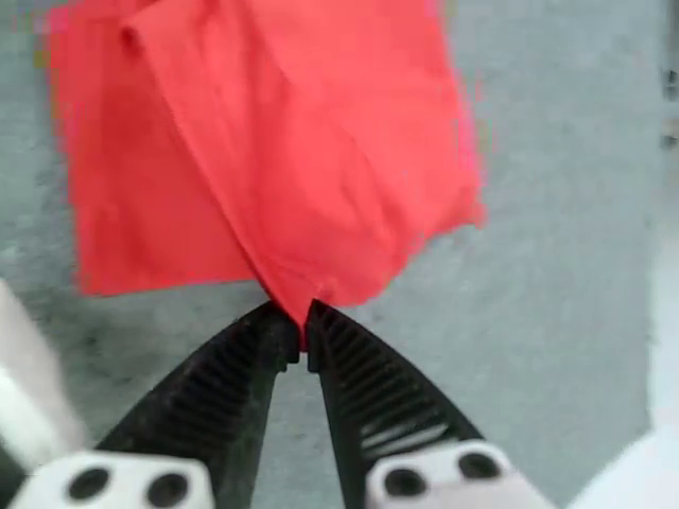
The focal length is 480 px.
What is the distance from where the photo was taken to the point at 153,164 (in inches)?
7.65

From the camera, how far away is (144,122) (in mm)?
190

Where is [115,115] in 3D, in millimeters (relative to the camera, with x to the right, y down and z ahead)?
(-84, -51, 186)

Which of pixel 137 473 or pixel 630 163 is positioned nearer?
pixel 137 473

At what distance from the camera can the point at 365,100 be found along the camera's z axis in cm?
24.0

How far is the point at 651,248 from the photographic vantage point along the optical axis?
1.502 ft

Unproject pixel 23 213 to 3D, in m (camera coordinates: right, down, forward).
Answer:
(-0.119, -0.013, 0.186)

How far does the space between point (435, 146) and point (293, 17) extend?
0.340 feet

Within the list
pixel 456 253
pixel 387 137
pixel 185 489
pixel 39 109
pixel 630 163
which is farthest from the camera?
pixel 630 163

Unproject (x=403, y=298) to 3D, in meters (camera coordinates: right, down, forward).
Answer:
(0.045, 0.032, 0.307)

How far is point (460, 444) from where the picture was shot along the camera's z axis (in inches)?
3.22

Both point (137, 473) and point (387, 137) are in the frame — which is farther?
point (387, 137)

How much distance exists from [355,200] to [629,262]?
33.4cm

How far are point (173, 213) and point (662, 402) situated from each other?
0.61 meters

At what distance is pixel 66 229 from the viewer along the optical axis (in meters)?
0.19

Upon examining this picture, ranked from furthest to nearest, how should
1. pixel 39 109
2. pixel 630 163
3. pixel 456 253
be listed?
pixel 630 163 → pixel 456 253 → pixel 39 109

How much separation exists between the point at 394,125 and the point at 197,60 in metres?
0.10

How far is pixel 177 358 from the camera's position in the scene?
233 mm

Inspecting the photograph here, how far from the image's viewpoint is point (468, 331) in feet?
1.15

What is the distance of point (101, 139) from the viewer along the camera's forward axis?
18.6 centimetres

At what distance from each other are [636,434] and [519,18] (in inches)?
18.98

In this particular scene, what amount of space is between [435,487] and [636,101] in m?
0.42

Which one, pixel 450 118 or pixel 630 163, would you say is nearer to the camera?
pixel 450 118
